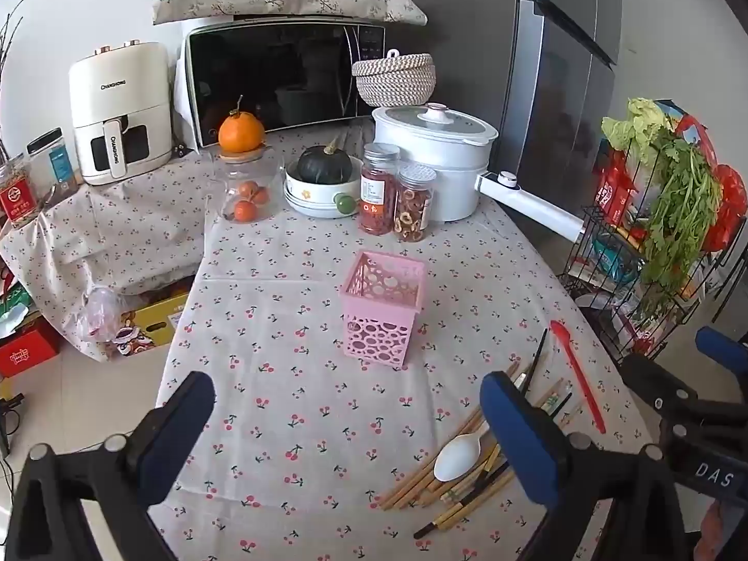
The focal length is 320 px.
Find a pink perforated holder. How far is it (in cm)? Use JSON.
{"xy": [386, 326], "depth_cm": 30.9}
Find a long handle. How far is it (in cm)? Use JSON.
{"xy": [504, 189], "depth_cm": 47.3}
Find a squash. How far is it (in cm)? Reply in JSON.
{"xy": [321, 163], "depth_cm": 52.7}
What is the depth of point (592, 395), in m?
0.29
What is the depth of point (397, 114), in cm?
51.8
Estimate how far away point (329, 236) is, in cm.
52.6
